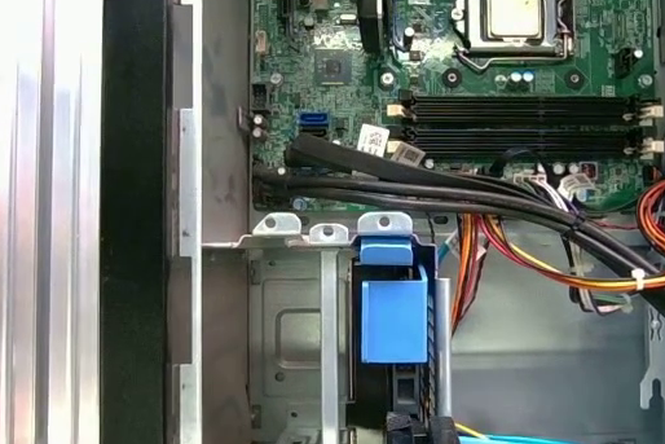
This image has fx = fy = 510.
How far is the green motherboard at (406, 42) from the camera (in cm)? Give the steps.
Real size ≈ 24.3 cm
Edges: (254, 42), (652, 42)
Apparent size = 652 − 254 = 398 px
Distance from the camera = focal length × real size ÷ apparent size = 510 × 24.3 ÷ 398 = 31.1 cm
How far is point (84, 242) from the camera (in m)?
0.317
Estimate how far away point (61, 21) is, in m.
0.320
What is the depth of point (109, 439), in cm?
14.3
